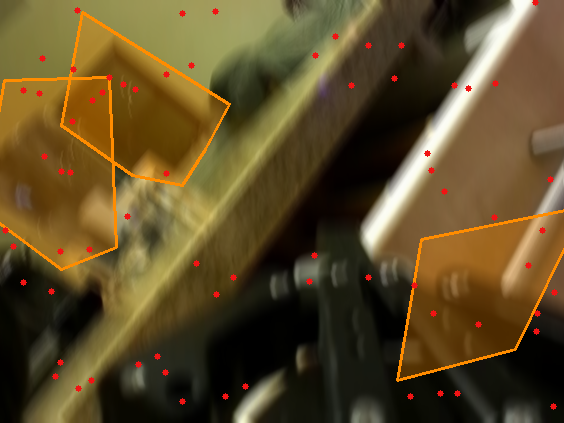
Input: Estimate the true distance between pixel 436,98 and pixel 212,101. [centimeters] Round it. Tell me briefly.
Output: Somewhere around 465 cm.
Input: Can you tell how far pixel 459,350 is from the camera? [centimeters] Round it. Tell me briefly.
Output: I'd estimate 9 cm.
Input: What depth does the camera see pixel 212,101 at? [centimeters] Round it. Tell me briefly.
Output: Roughly 481 cm.
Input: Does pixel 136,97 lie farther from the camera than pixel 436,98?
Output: yes
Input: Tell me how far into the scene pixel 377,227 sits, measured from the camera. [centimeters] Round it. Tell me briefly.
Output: That's 19 cm.
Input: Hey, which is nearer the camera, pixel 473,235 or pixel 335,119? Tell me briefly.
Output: Closer: pixel 473,235
